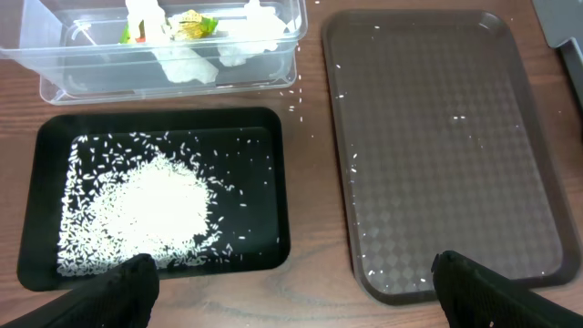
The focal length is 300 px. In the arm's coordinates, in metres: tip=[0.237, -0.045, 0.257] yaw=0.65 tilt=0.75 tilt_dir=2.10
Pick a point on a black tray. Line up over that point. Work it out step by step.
Black tray: pixel (223, 128)
Spot straight below the gripper: (268, 257)
Error right in the image ≈ -0.062 m
Error up in the image ≈ 0.159 m
Image right, in the arm's axes = (cos(yaw), sin(yaw)) = (cos(0.65), sin(0.65)) = (0.796, 0.605)
Image up, in the arm's axes = (-sin(yaw), cos(yaw)) = (-0.605, 0.796)
Move = error right · image right + error up · image up = -0.062 · (0.796, 0.605) + 0.159 · (-0.605, 0.796) = (-0.146, 0.089) m
Target = tip + move = (0.237, -0.045) + (-0.146, 0.089) = (0.091, 0.044) m
Length of the move = √((-0.146)² + 0.089²) = 0.171 m
Lined up before moving (within 0.02 m)? 0.171 ≥ 0.02, so no
